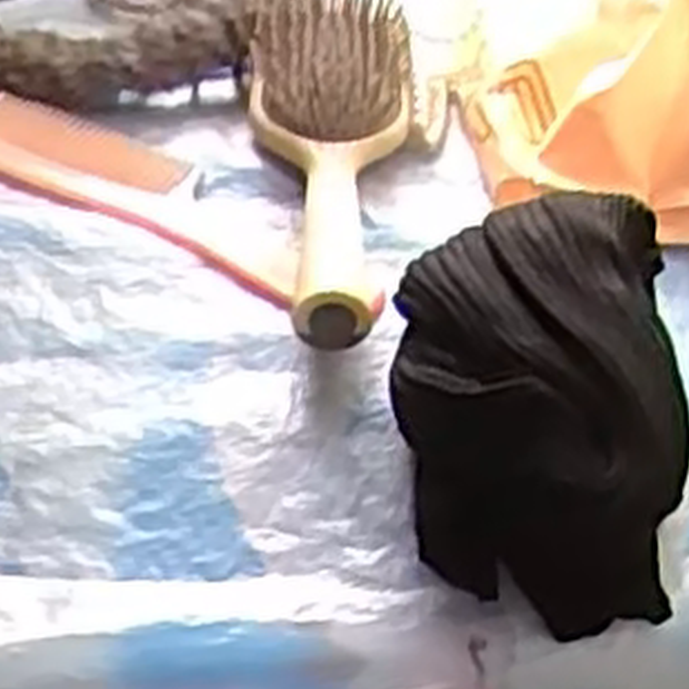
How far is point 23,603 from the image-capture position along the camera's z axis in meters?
0.501

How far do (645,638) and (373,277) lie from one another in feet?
0.601

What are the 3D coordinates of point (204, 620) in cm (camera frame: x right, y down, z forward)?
(-4.8, 9.3, 49.6)

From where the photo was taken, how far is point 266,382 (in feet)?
1.847

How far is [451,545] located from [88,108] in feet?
0.955

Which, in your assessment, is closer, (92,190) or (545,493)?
(545,493)

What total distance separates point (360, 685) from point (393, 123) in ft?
0.834

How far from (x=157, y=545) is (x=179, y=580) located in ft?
0.058

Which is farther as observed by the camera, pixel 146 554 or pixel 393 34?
pixel 393 34

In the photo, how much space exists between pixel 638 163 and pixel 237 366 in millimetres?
189

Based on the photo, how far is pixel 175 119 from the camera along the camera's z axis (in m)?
0.675

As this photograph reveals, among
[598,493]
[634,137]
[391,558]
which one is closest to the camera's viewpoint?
[598,493]

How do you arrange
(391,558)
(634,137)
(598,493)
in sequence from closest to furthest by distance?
(598,493), (391,558), (634,137)

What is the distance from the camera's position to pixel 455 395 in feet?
1.595

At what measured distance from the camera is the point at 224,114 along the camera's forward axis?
0.670 m

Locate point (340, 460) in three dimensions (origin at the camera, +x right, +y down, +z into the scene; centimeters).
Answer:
(-0.2, 4.2, 54.2)

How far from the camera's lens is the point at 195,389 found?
0.559m

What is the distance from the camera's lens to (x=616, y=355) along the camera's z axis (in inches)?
19.07

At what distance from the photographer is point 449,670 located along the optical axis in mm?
498

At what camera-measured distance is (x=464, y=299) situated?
0.508 meters

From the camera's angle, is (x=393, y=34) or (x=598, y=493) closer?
(x=598, y=493)

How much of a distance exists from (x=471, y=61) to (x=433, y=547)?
0.879 ft

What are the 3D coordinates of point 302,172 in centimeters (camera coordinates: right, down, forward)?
(-1.8, -7.1, 62.5)
